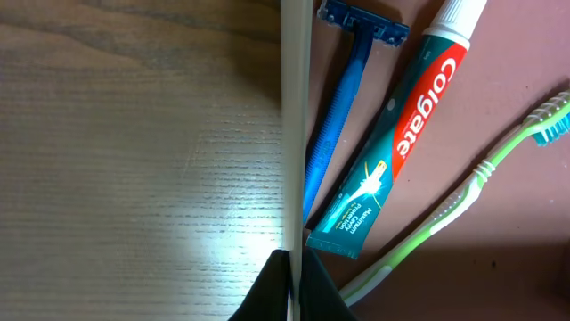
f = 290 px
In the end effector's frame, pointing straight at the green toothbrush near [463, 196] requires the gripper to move down.
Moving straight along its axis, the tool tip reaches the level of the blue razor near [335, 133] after 6.7 centimeters.
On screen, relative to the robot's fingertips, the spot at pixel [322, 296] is lower.
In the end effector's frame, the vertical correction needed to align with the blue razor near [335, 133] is 2.0 centimeters up.
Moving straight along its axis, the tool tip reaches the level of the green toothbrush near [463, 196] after 7.3 centimeters.
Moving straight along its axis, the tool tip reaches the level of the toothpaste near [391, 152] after 6.3 centimeters.
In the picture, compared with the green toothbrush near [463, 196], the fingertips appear lower.
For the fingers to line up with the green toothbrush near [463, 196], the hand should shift 10.4 centimeters to the right.
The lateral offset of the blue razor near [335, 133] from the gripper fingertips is 2.5 centimeters to the right.
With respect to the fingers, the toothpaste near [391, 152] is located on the right.
